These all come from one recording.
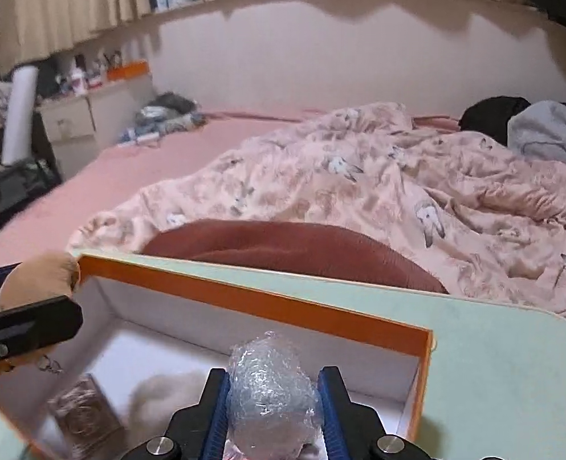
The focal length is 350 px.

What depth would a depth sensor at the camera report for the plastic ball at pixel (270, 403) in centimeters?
10.1 cm.
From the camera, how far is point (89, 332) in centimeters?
24.1 cm.
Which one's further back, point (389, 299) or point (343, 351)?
Point (389, 299).
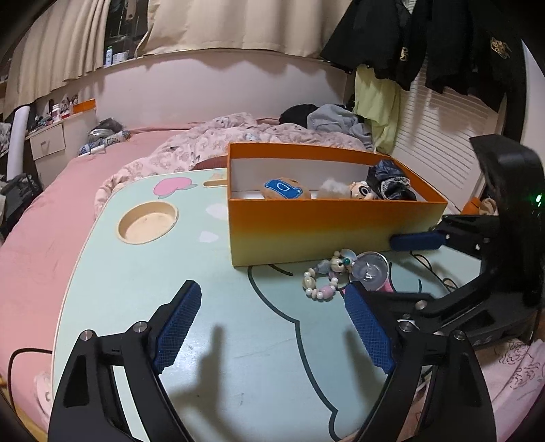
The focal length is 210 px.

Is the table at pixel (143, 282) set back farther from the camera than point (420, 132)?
Nope.
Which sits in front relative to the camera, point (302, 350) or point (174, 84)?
Point (302, 350).
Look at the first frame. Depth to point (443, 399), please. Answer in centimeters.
18.9 cm.
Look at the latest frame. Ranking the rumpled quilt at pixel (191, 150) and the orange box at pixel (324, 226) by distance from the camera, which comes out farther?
The rumpled quilt.
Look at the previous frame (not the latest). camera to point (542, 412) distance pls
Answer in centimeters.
16.3 cm.
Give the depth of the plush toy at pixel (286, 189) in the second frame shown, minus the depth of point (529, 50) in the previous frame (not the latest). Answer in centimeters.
-68.5 cm.
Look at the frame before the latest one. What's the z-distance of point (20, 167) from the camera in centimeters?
144.0 cm.
